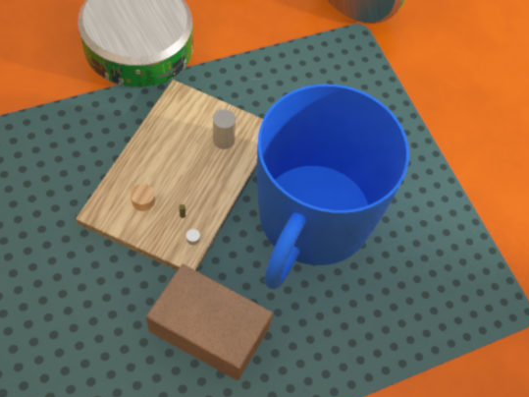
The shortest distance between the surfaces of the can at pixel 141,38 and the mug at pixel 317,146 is 4.4 inches.
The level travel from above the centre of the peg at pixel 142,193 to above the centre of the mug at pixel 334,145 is 4.8 inches.
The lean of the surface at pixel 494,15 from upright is 90°.
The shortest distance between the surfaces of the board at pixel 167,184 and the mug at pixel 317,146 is 0.5 inches.
